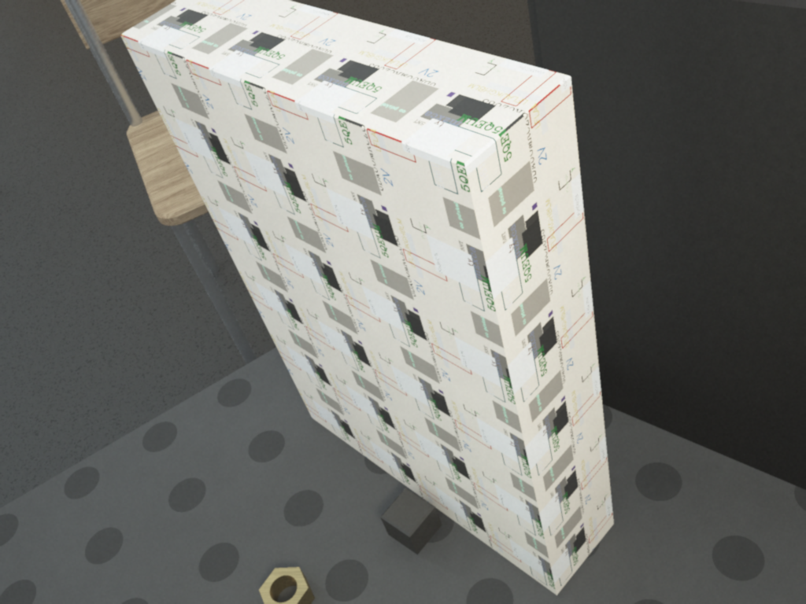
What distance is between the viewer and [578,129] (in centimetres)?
38.9

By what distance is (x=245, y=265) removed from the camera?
467mm

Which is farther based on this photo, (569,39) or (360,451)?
(360,451)

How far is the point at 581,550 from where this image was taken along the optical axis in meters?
0.456

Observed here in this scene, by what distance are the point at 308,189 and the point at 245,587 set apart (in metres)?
0.272

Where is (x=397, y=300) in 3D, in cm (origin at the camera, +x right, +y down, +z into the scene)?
(-0.2, -0.1, 35.3)

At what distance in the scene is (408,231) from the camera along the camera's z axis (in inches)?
12.09

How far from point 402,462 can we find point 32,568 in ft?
0.838

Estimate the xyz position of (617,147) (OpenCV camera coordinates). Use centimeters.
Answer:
(9.7, -7.0, 38.2)

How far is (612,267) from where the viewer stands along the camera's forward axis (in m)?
0.440

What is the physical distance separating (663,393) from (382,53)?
27.6 centimetres

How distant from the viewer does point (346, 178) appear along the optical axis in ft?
1.031

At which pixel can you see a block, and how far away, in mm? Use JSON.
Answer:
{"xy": [411, 521], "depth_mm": 482}

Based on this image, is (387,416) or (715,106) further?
(387,416)

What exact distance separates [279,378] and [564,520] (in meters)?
0.261

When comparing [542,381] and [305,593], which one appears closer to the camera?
[542,381]

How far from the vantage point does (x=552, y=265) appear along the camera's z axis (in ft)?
1.036

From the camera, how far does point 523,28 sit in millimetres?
2709
